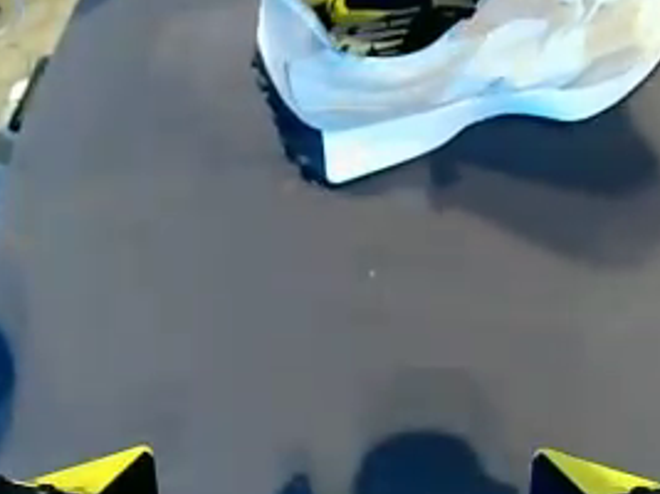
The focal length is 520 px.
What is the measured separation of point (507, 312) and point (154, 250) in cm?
21.7

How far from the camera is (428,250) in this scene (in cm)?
28.5

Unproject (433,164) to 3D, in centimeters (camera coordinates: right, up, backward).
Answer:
(6.1, 4.9, -30.1)

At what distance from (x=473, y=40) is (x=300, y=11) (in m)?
0.08

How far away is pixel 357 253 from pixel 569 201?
0.13m

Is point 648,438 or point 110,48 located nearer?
point 648,438

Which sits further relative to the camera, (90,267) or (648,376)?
(90,267)

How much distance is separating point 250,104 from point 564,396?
0.27 metres

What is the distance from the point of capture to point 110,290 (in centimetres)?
31.8

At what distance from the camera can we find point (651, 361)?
24.0 centimetres

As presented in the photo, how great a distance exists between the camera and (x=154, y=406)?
0.29 meters

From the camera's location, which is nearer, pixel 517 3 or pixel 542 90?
pixel 517 3

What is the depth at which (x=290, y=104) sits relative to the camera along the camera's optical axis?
0.837 ft

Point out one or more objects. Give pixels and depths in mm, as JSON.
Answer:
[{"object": "shoe", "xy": [574, 33], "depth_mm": 239}]

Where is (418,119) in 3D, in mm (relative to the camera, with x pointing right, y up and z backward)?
(49, 71, -282)

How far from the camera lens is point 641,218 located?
0.870 ft

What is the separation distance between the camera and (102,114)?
369mm

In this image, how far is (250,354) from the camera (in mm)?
286
